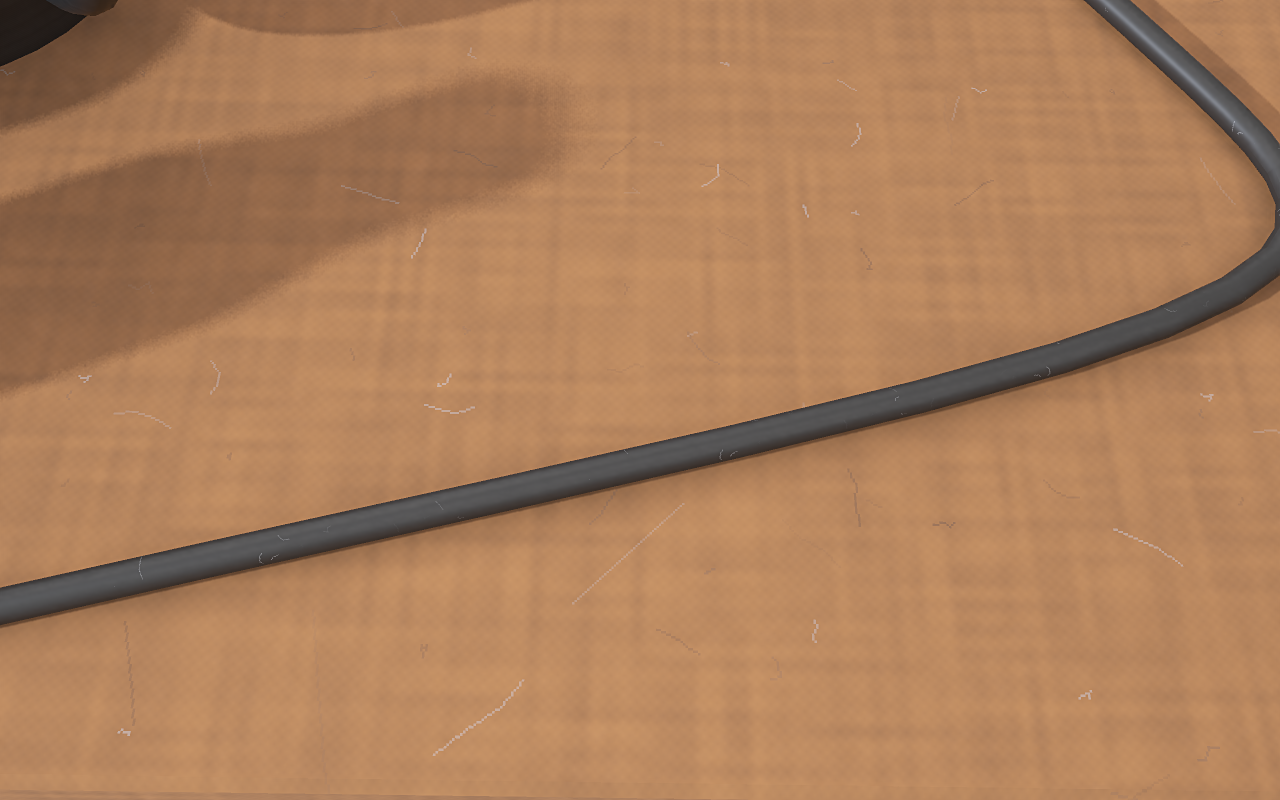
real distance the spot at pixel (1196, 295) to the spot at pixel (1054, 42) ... 3 inches
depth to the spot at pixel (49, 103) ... 11 inches
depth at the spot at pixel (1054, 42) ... 11 inches
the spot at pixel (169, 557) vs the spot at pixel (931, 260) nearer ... The spot at pixel (169, 557)
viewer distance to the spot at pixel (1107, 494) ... 9 inches
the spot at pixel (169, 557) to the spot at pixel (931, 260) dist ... 6 inches
